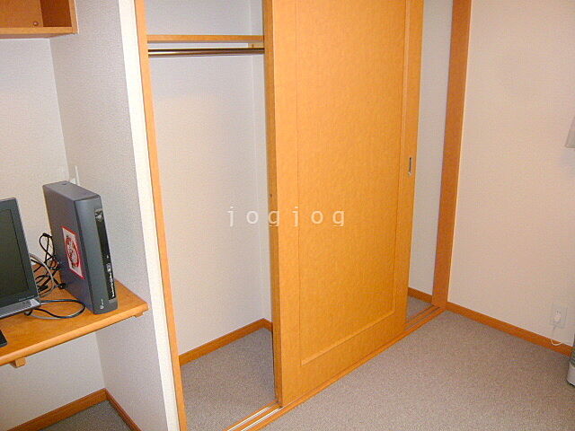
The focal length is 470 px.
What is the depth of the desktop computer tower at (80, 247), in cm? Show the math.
Edge pixels: (69, 182), (93, 313)
Physical span ~ 43.1 cm
Span in the image = sqrt((93 - 69)**2 + (313 - 182)**2) = 133 px
Depth = focal length * physical span / span in the image = 470 * 43.1 / 133 = 152.3 cm
